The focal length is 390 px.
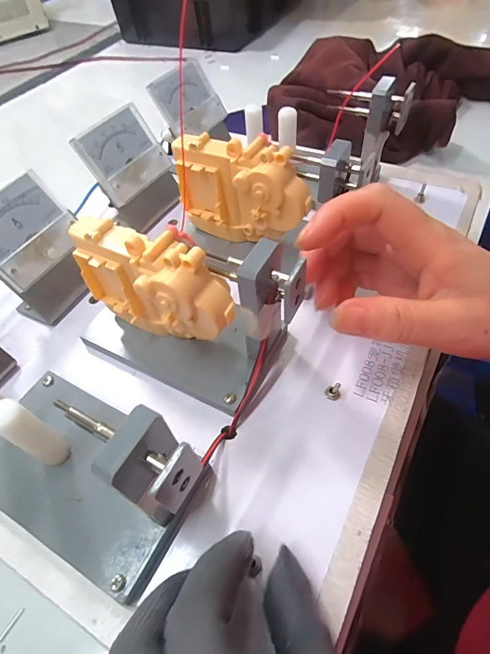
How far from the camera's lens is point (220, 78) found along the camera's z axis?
685 mm

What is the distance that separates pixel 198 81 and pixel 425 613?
1.984ft

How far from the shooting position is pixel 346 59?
50.5 cm

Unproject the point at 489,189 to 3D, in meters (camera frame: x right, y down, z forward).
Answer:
(0.292, -0.164, 0.460)

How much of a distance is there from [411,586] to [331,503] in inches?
14.46

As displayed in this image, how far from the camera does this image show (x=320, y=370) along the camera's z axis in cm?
23.6

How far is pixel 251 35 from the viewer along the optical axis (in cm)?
78.9

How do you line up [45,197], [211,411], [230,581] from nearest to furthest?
1. [230,581]
2. [211,411]
3. [45,197]

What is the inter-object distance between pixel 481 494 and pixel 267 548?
1.599ft

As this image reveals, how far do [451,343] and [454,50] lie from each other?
540 millimetres

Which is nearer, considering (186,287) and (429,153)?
(186,287)

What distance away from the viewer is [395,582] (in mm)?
445

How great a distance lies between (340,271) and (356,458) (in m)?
0.104

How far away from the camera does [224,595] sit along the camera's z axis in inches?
5.29

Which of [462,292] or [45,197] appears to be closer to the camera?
[462,292]

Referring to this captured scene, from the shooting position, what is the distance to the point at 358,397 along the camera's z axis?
22.3 centimetres

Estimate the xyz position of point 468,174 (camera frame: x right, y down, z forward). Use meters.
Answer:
(0.271, -0.185, 0.467)

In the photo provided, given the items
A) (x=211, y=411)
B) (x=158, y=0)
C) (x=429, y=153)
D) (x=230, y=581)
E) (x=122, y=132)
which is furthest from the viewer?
(x=158, y=0)

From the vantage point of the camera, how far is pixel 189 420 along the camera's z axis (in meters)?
0.225

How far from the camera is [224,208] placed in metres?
0.275

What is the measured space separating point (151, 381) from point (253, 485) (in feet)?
0.295

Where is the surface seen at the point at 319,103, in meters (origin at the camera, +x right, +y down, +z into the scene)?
(0.096, -0.287, 0.495)

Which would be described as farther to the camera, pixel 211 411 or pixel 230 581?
pixel 211 411
